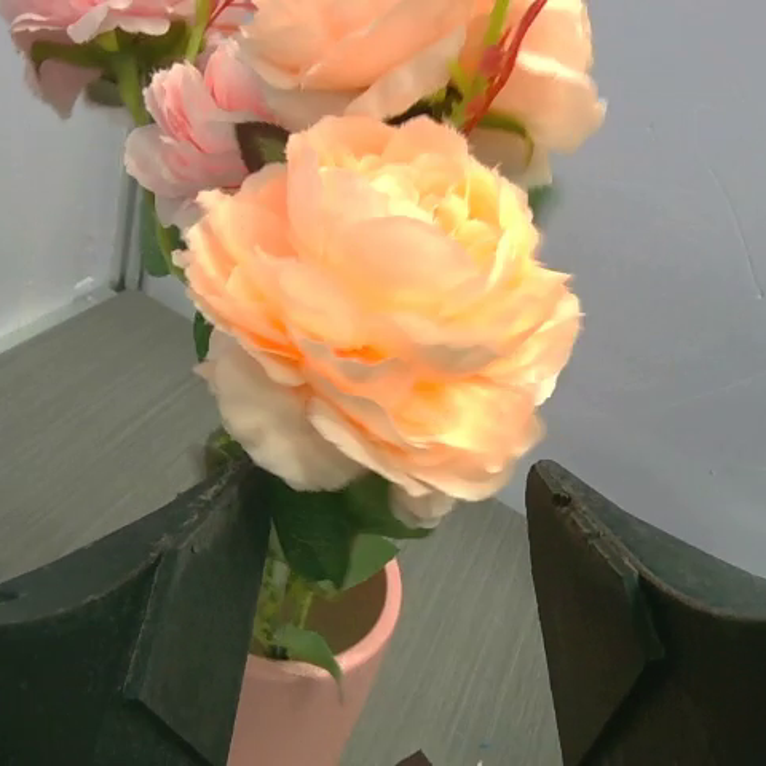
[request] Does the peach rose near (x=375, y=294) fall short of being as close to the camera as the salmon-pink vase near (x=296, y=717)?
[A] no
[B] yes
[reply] [A] no
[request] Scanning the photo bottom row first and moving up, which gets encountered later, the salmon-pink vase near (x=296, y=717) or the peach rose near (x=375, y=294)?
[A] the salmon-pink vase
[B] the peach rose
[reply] [B] the peach rose
